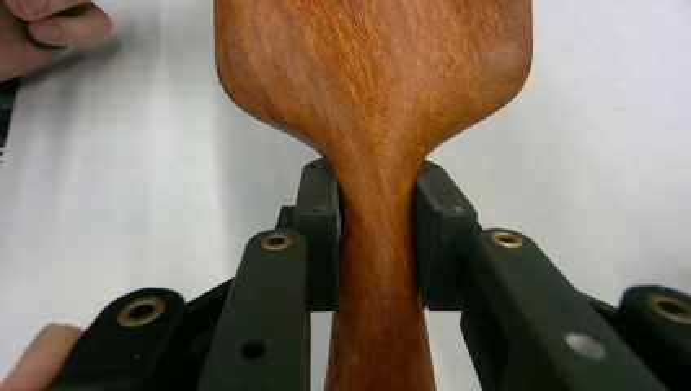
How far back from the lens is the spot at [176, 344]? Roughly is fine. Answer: 6 centimetres
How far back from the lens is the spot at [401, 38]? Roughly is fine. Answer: 9 centimetres
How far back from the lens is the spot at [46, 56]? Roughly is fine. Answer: 23 centimetres
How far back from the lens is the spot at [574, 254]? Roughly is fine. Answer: 17 centimetres
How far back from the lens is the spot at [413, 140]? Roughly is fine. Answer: 9 centimetres
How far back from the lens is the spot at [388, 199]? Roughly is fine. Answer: 9 centimetres
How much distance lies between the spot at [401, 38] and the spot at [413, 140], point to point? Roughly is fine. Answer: 3 centimetres
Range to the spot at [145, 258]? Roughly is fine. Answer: 17 centimetres
